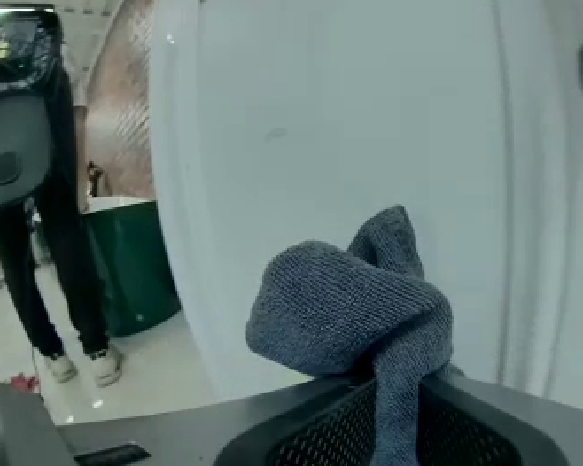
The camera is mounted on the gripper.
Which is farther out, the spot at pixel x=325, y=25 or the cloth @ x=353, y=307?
The spot at pixel x=325, y=25 is the more distant one.
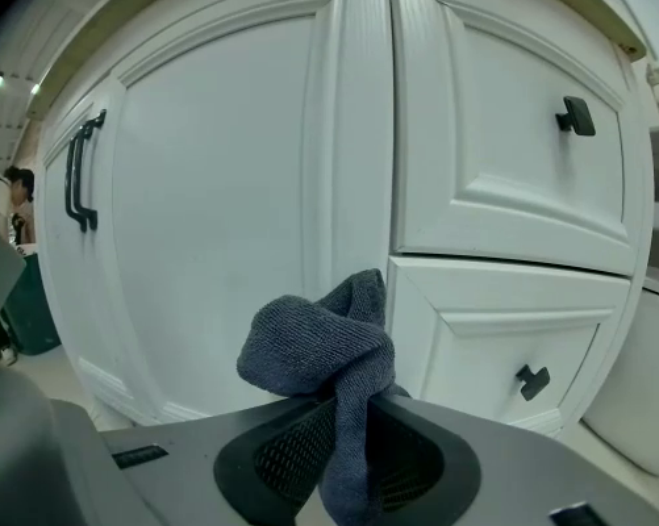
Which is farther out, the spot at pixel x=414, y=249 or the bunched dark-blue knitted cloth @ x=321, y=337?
The spot at pixel x=414, y=249 is the more distant one.
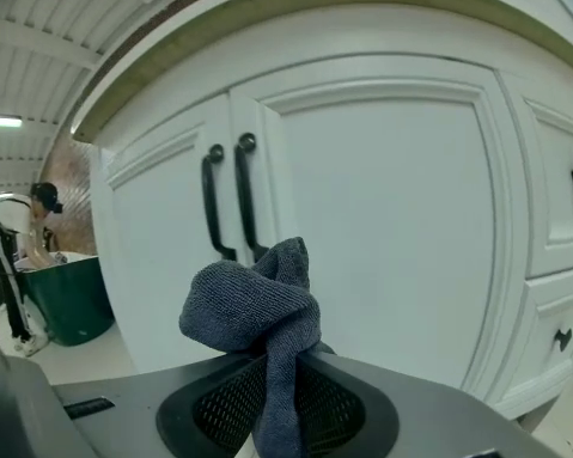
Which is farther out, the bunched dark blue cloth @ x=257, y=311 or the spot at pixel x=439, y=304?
The spot at pixel x=439, y=304 is the more distant one.
